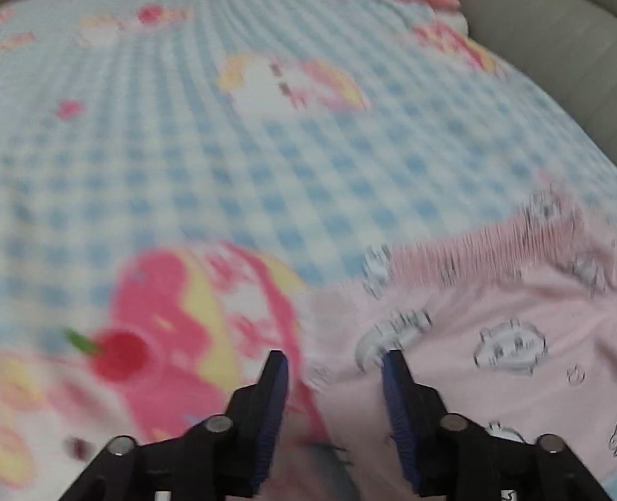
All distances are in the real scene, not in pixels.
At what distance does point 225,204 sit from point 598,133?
518 mm

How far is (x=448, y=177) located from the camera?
0.761 feet

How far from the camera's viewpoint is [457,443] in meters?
0.061

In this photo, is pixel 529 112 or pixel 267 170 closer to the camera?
pixel 267 170

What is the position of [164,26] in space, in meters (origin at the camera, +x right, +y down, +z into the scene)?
(-0.226, -0.347, 0.394)

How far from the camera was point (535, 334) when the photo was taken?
0.136 m

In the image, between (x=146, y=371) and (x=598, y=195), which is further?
(x=598, y=195)

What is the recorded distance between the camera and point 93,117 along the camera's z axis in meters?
0.235

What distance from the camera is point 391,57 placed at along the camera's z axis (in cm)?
34.3

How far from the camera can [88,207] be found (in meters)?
0.180

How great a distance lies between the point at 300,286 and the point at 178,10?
573mm

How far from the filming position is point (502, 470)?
5.4 cm

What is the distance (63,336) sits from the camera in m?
0.129

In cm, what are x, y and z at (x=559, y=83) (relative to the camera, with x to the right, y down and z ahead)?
(39.4, -28.2, 37.3)

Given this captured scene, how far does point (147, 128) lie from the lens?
0.780ft

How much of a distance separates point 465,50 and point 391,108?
0.257 metres

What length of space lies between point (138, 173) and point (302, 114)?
0.143 metres

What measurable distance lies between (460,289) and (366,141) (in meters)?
0.148

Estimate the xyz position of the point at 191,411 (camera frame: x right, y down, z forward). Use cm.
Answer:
(-5.2, 6.9, 12.7)

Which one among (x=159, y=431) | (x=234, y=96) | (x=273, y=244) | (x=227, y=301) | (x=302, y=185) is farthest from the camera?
(x=234, y=96)

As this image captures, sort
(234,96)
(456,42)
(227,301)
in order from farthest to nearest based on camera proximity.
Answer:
(456,42), (234,96), (227,301)

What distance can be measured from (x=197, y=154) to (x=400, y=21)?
415 mm

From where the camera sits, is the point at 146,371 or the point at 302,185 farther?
the point at 302,185
